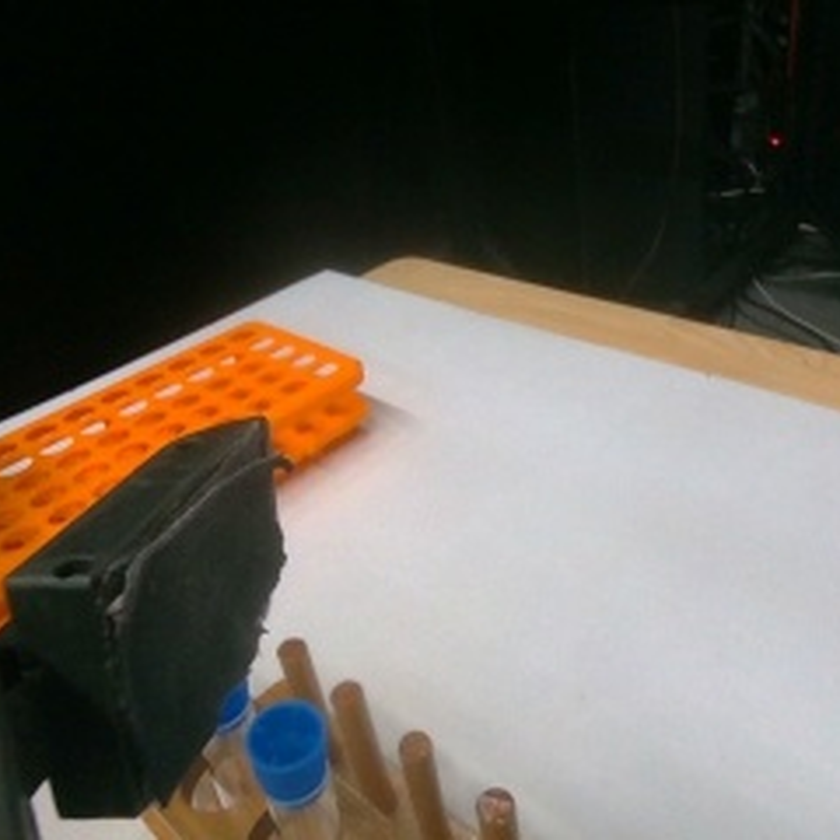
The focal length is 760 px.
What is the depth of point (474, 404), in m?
0.50
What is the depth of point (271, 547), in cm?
9.0
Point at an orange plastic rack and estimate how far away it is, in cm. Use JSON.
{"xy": [22, 481], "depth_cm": 39.1}
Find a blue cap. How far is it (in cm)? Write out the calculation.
Position in the image: (285, 733)
Edges: (248, 758), (328, 749)
Span in the image = sqrt((328 - 248)^2 + (758 - 749)^2) = 81 px
Real span ≈ 1.6 cm
Depth = focal length * real span / span in the image = 760 * 1.6 / 81 = 15.0 cm
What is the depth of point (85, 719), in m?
0.06
